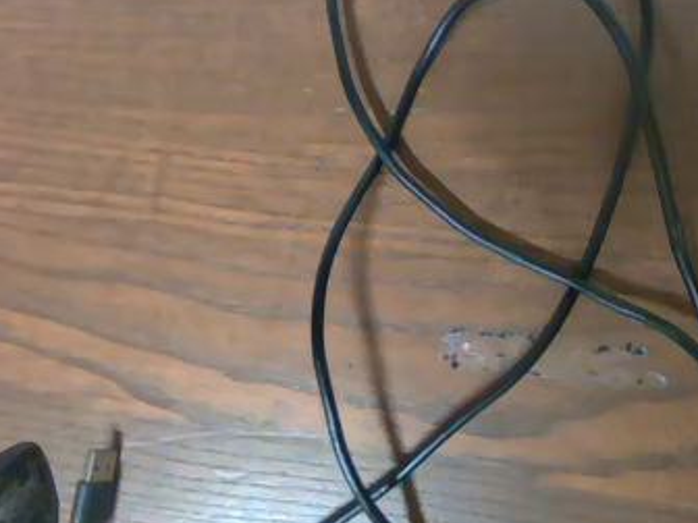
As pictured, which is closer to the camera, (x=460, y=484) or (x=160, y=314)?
(x=460, y=484)

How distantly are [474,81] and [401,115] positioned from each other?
0.032 metres

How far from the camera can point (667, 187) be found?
0.246m

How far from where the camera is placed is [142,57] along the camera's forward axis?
11.79 inches

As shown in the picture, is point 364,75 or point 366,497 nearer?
point 366,497

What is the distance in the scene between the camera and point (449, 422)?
0.251m

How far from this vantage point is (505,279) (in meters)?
0.255

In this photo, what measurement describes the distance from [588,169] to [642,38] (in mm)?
55

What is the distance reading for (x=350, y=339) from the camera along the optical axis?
264 mm

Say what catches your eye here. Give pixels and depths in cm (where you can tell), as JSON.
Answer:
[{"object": "small plug", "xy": [96, 486], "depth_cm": 27.5}, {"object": "black cables", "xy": [383, 154]}]

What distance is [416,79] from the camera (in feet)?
0.888

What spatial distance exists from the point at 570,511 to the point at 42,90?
283mm

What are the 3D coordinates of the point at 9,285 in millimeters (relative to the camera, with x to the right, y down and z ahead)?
(-147, 10, 299)

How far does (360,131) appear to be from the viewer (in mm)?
274

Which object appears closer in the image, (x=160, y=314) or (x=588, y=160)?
(x=588, y=160)

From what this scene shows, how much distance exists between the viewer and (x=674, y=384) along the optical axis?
237mm

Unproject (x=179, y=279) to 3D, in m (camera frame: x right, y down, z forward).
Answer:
(-0.070, 0.007, 0.282)

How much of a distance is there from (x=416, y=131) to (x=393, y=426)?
116mm
